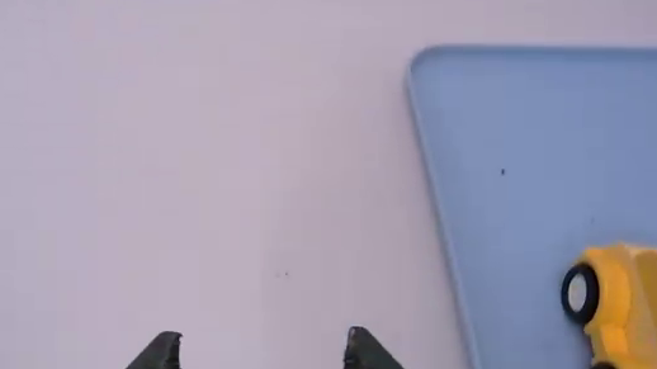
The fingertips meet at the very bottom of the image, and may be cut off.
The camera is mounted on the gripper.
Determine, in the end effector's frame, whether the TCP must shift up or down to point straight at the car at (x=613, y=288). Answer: Shift down.
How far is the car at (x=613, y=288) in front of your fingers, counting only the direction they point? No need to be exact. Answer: Something like 11cm.
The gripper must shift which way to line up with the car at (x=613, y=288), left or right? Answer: For the car at (x=613, y=288), it's right.
